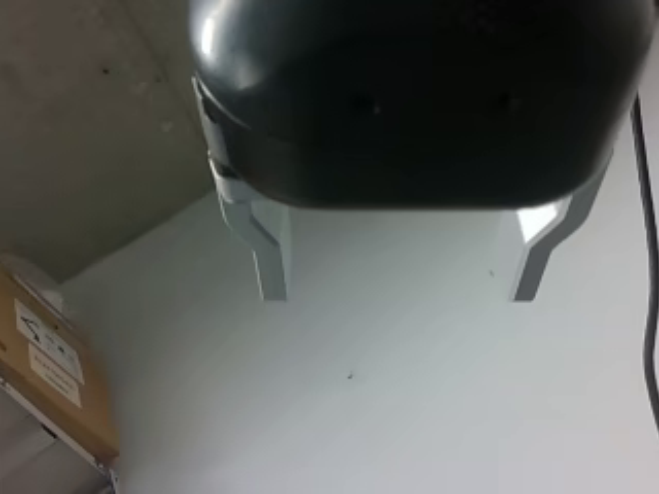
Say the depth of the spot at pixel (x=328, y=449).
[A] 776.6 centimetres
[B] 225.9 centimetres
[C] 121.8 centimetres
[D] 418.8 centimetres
C
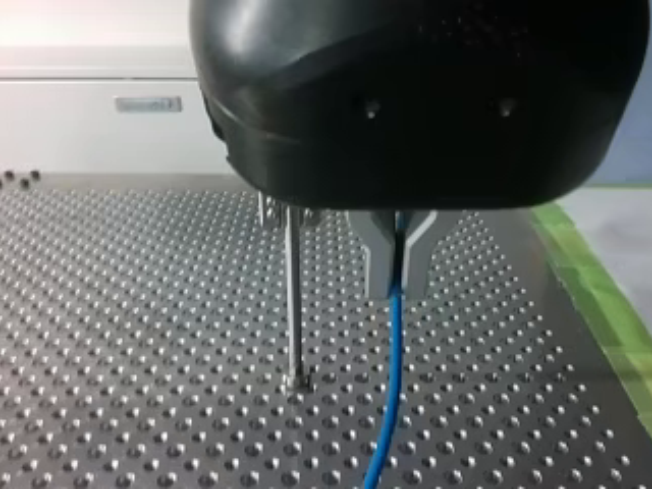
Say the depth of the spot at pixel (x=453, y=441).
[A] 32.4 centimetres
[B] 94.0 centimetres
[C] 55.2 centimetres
A
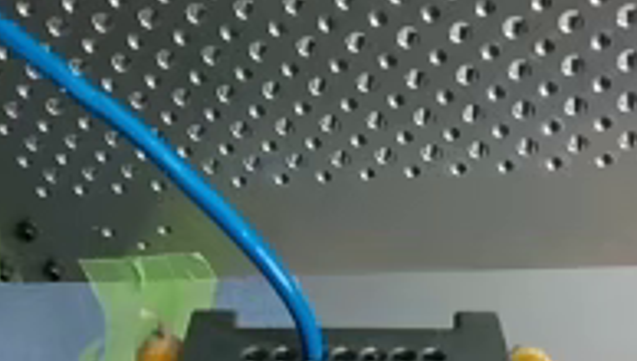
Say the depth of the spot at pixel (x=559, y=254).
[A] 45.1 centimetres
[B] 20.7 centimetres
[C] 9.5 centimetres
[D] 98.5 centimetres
A
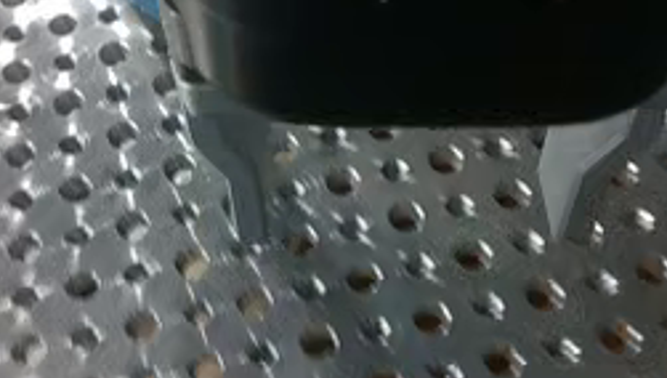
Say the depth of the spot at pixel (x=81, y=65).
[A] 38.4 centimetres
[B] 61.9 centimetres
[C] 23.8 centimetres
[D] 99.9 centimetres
C
